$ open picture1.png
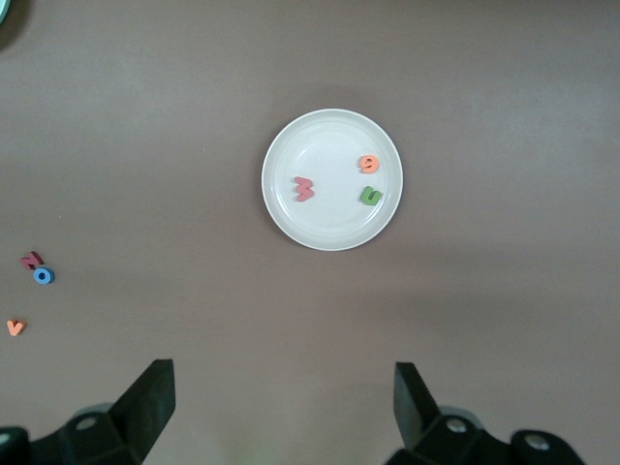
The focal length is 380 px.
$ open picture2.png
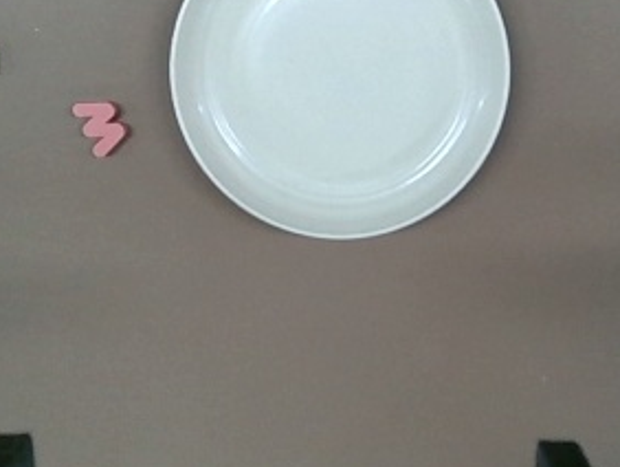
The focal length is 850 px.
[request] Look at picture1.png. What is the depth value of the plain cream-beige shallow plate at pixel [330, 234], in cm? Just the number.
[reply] 55.8
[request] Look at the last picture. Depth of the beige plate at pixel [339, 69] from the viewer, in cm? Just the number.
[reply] 50.8
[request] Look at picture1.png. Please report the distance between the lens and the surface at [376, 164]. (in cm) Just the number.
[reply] 53.6
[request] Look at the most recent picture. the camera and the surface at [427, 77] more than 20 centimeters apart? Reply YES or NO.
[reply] YES
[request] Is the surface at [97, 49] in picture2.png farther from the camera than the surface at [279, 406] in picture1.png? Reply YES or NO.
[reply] NO
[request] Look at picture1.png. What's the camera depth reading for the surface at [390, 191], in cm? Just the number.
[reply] 53.9
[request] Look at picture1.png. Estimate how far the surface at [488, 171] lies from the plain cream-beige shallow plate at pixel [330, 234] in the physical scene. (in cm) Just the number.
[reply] 25.0
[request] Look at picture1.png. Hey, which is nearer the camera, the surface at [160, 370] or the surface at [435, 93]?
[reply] surface at [160, 370]
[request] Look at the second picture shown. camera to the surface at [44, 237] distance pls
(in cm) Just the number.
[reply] 55.7
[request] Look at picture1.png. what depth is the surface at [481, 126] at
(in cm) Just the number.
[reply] 53.7
